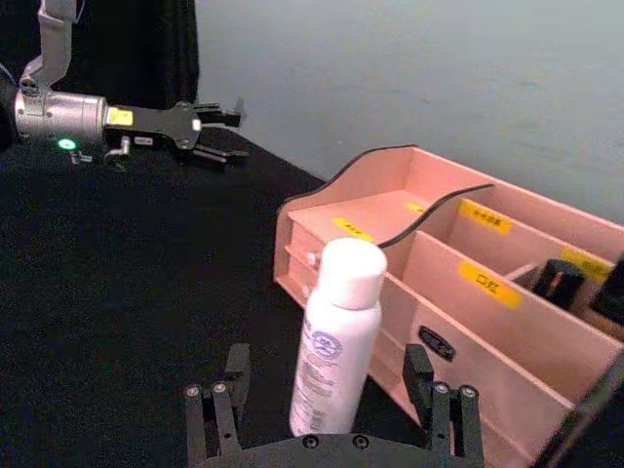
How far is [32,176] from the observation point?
0.574 m

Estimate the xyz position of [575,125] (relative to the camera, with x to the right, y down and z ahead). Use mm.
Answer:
(271, -111, 388)

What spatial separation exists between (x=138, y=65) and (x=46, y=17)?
2.202 ft

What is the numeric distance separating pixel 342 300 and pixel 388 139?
428mm

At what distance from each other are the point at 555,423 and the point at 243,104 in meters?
0.821

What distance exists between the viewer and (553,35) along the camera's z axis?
38.4 centimetres

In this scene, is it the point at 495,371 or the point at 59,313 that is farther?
the point at 59,313

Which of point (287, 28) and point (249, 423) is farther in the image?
point (287, 28)

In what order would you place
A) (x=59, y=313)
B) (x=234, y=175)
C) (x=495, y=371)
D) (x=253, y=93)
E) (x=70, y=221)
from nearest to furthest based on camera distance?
(x=495, y=371) < (x=59, y=313) < (x=70, y=221) < (x=234, y=175) < (x=253, y=93)

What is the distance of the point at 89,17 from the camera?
805 mm

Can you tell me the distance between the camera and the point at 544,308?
0.833 feet

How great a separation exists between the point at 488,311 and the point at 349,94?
0.438 m

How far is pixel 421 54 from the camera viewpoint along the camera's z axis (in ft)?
1.641

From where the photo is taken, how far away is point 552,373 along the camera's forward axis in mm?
259

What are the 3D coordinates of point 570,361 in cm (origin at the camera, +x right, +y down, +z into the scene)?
(17.0, 8.3, 24.7)

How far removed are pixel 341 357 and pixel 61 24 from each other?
34.2 cm

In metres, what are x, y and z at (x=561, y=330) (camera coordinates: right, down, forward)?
(0.164, 0.063, 0.248)

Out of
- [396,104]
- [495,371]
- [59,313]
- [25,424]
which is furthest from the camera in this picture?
[396,104]

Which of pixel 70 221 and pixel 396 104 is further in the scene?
pixel 396 104

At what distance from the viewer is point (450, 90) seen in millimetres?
481

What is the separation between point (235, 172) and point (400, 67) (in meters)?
0.329

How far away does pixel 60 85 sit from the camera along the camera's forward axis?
81.9cm

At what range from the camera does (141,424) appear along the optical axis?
0.260 m
